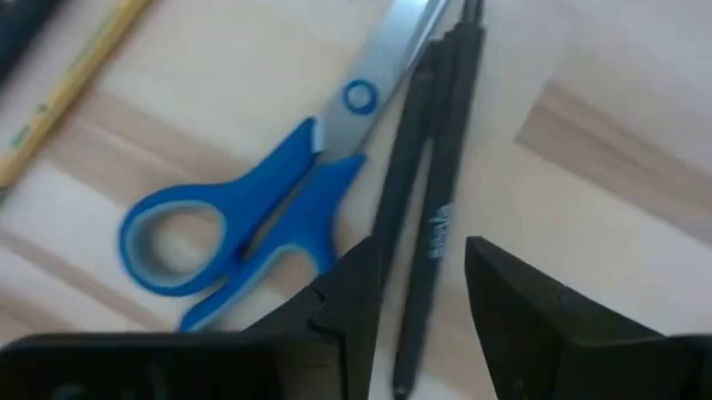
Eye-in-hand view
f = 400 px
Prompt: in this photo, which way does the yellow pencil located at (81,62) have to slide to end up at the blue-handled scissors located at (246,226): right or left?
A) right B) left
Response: A

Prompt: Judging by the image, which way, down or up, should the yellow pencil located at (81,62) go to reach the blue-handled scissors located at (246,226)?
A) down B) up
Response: A

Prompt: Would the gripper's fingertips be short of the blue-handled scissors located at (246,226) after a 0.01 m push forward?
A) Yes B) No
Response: A

